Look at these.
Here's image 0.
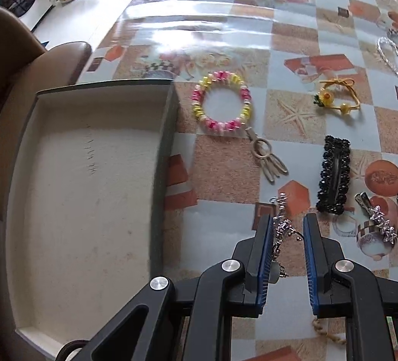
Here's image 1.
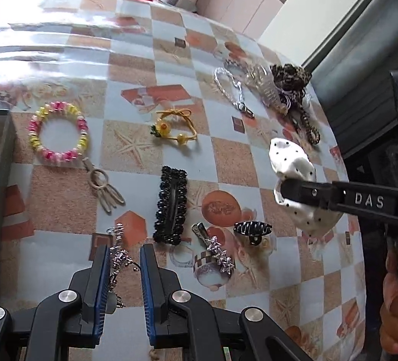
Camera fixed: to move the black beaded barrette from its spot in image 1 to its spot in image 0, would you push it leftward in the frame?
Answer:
no
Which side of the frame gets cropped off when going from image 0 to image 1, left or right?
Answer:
left
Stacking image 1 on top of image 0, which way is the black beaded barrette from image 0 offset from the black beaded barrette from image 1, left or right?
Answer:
right
